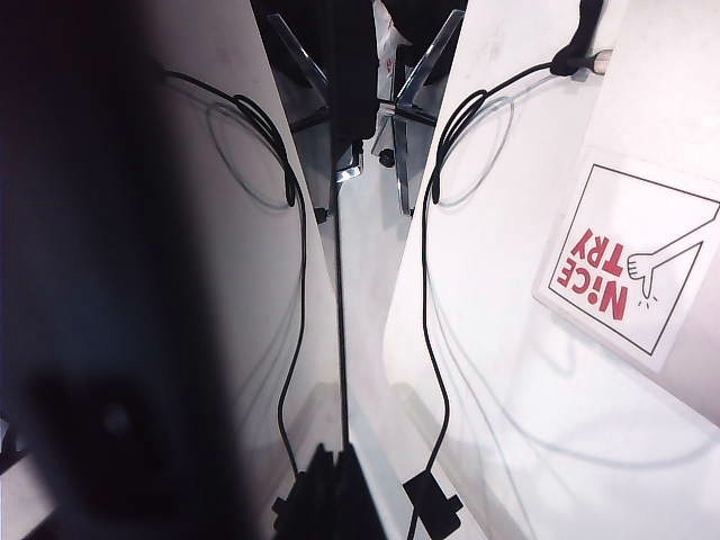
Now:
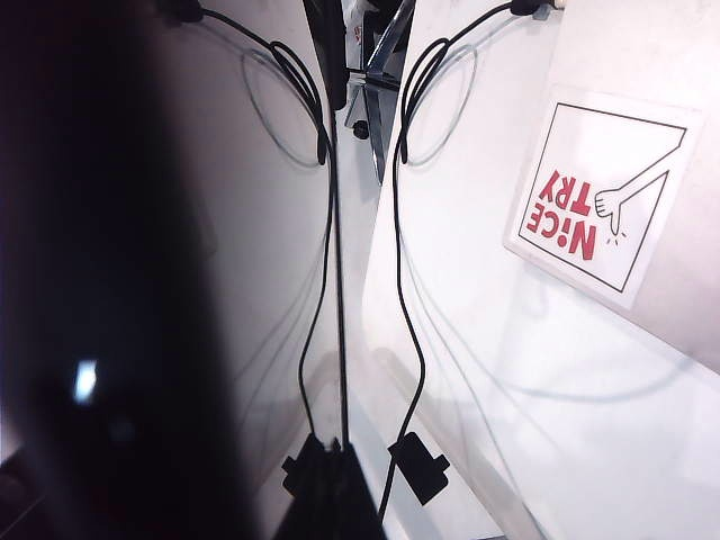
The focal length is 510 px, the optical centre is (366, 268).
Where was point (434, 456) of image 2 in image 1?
[448, 495]
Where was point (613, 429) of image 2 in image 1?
[637, 490]
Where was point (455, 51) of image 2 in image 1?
[491, 101]
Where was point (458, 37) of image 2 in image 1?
[496, 90]
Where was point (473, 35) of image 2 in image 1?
[510, 89]
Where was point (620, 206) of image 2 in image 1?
[653, 270]
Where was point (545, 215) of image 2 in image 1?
[576, 271]
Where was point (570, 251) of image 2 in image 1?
[601, 309]
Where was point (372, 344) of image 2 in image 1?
[392, 379]
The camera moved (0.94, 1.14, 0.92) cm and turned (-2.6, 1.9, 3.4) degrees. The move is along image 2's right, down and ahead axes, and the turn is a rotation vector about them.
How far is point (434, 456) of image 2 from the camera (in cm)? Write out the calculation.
In image 1: (448, 495)
Lens distortion: small
Corrected for the turn = (448, 495) rotated by (2.6, -1.9, -3.4) degrees = (442, 462)
Parallax in x = 442 - 434 = 8 px, too small to triangulate
Depth by eye: about 42.6 cm
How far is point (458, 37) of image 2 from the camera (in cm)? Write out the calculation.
In image 1: (496, 90)
Lens distortion: small
Corrected for the turn = (496, 90) rotated by (2.6, -1.9, -3.4) degrees = (469, 58)
Parallax in y = 58 - 37 = 21 px
Pixels from centre = 58 - 268 = -210 px
Depth = (focal length * move down - pixels from centre * move ahead) / parallax = (510 * 1.14 - (-210) * 0.92) / 21 = (581.4 - (-193.2)) / 21 = 774.6 / 21 = 36.9 cm
